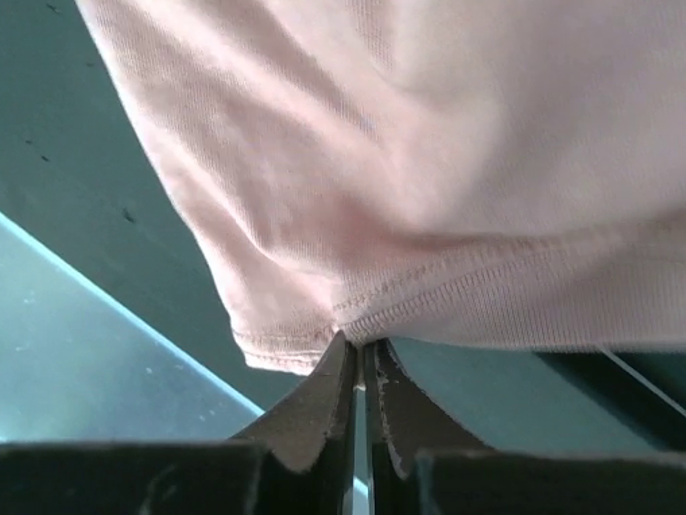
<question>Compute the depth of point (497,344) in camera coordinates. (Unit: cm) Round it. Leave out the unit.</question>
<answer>13</answer>
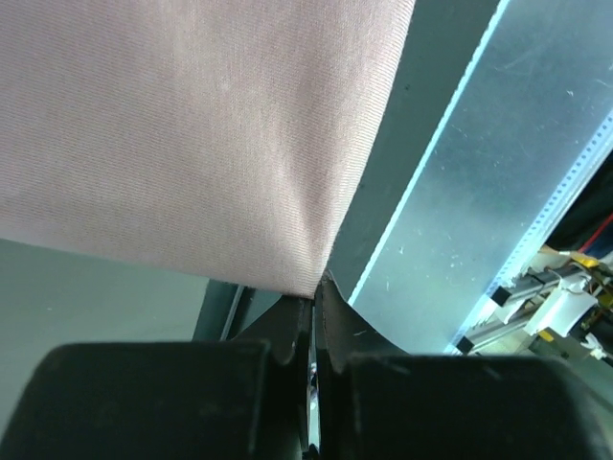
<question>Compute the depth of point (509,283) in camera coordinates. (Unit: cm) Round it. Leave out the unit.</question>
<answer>64</answer>
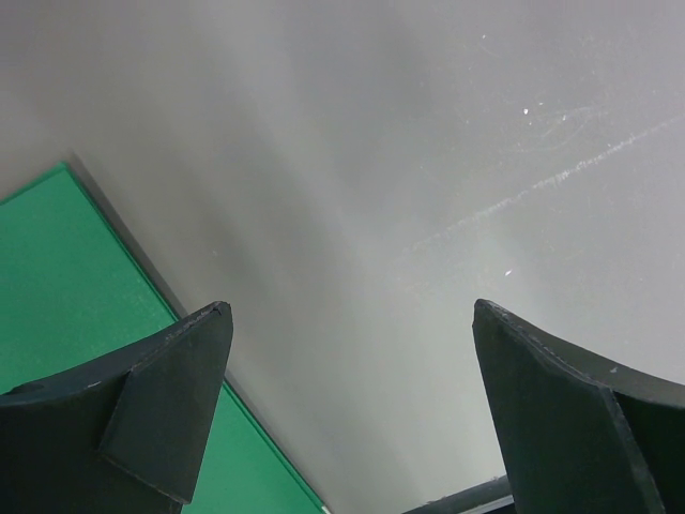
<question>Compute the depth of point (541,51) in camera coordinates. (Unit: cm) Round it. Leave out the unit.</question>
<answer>22</answer>
